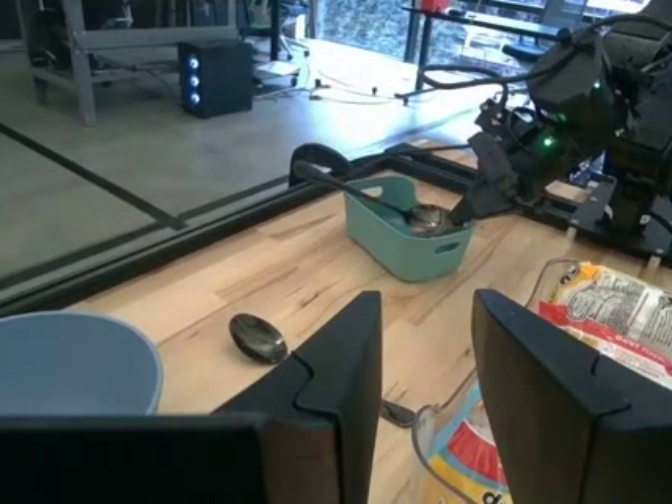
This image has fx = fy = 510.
<question>Estimate the sideways and vertical offset of the spoon near 261,341 from the gripper's line of sight.
Options: right by 113 millimeters and up by 172 millimeters | left by 113 millimeters and down by 172 millimeters | left by 113 millimeters and up by 172 millimeters | right by 113 millimeters and down by 172 millimeters</question>
<answer>left by 113 millimeters and down by 172 millimeters</answer>
<question>How much more forward travel do the fingers need to be level with the spoon near 261,341?
Options: 463 millimeters | 257 millimeters</question>
<answer>257 millimeters</answer>
